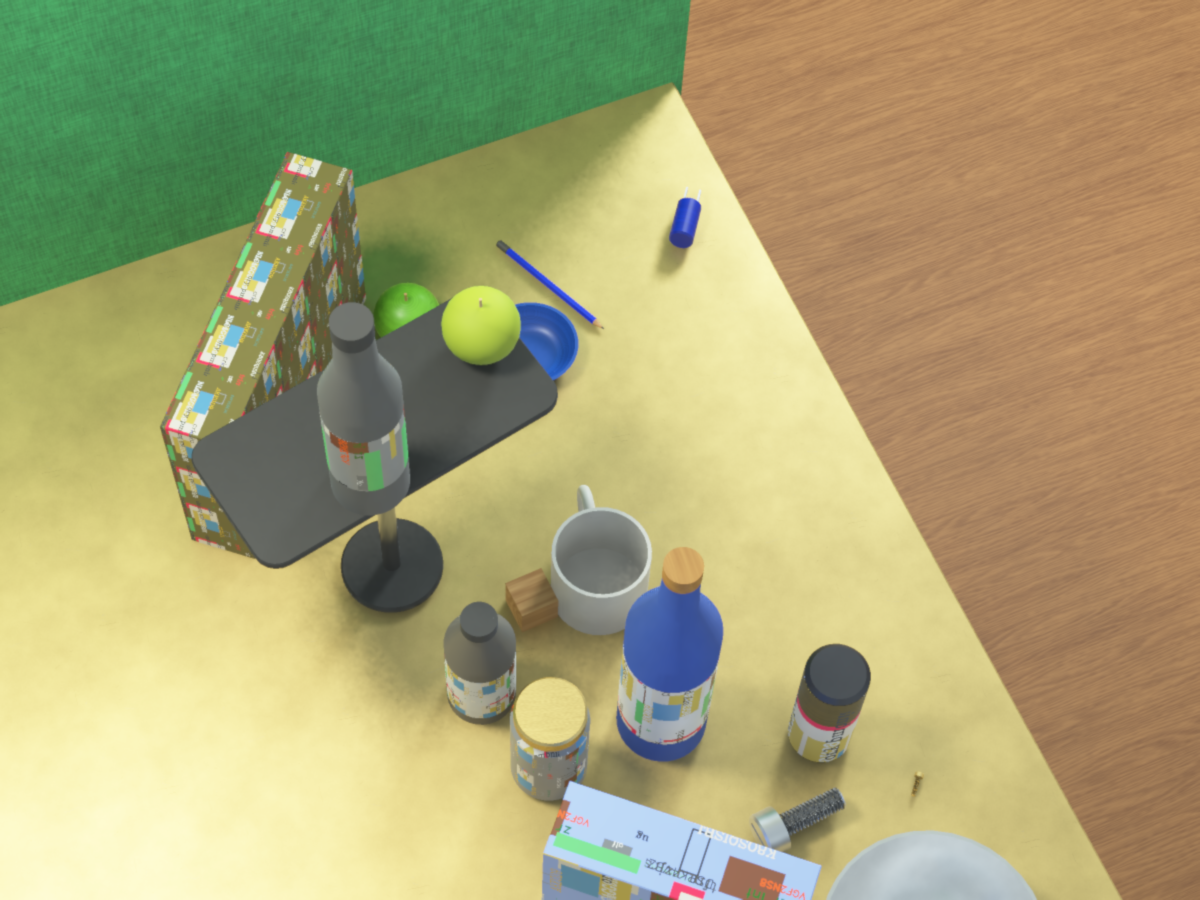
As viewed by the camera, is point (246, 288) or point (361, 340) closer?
point (361, 340)

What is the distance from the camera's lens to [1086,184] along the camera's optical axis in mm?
3370

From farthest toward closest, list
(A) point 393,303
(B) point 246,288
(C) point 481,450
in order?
(A) point 393,303 > (B) point 246,288 > (C) point 481,450

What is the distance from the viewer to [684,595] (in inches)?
67.14

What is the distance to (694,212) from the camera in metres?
2.170

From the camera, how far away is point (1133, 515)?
3.118 m

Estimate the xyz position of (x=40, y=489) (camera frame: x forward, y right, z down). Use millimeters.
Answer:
(2042, -490, 35)

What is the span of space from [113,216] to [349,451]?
534 mm

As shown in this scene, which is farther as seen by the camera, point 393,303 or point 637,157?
point 637,157

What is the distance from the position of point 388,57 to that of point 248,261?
0.257 metres

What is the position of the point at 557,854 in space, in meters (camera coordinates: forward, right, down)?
(1.617, -0.029, 0.280)

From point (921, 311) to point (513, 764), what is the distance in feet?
5.015

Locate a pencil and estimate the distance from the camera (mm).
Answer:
(548,283), 2150 mm

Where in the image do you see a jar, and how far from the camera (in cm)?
(549, 738), 181.5 cm

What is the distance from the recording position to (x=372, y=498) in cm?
172.9

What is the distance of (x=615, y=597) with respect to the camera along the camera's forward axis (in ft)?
6.328

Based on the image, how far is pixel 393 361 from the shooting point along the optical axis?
5.960 ft

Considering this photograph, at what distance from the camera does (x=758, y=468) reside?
2074mm

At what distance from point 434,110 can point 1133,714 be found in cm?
134.7
